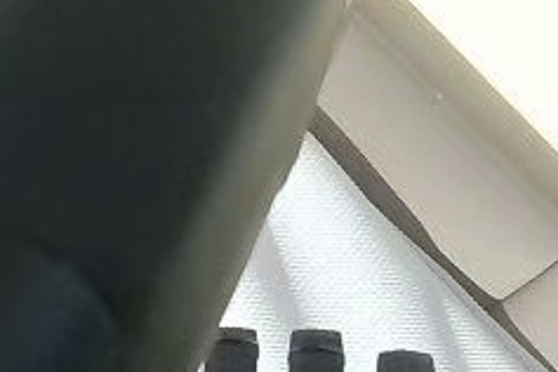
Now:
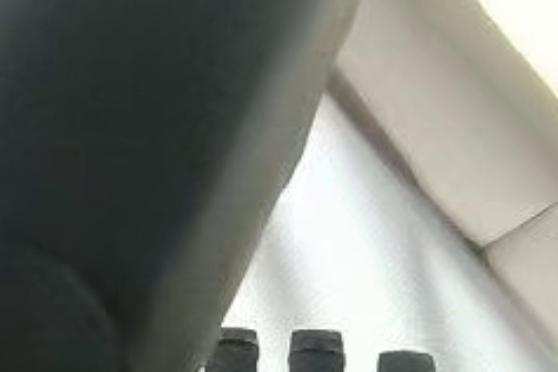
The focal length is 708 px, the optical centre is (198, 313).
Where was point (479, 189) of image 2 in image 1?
[489, 246]
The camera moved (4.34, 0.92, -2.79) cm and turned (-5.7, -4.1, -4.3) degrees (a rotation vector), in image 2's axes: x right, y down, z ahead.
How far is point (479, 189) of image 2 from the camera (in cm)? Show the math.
Match in image 1: (489, 246)
Lens distortion: small
With the camera's turn undone = (489, 246) rotated by (5.7, 4.1, 4.3) degrees = (562, 196)
Parallax in x = 562 - 479 = 83 px
Pixels from centre = 562 - 198 = 364 px
Depth = (focal length * move right - pixels from centre * move ahead) / parallax = (708 * 4.34 - 364 * (-2.79)) / 83 = (3072.72 - (-1015.56)) / 83 = 4088.28 / 83 = 49.3 cm
